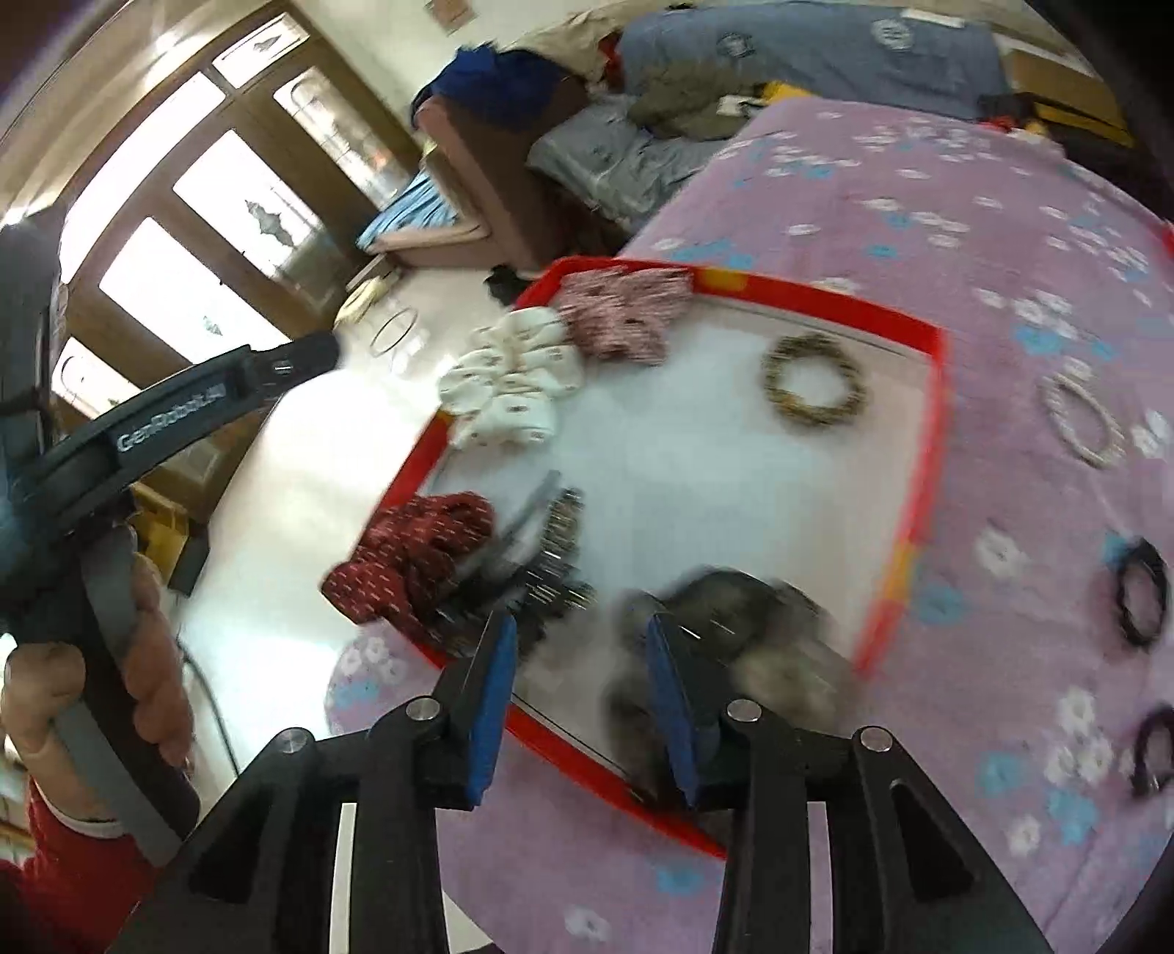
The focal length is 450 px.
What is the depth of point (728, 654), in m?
0.127
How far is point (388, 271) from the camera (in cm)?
249.9
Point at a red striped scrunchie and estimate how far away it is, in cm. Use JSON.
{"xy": [624, 311], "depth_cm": 23.6}
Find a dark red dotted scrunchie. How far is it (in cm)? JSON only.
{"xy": [411, 550], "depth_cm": 21.7}
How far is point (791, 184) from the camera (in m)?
0.293
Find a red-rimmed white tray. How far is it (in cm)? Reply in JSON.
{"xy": [931, 410], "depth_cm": 16.8}
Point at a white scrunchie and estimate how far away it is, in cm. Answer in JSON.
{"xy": [506, 388], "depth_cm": 25.3}
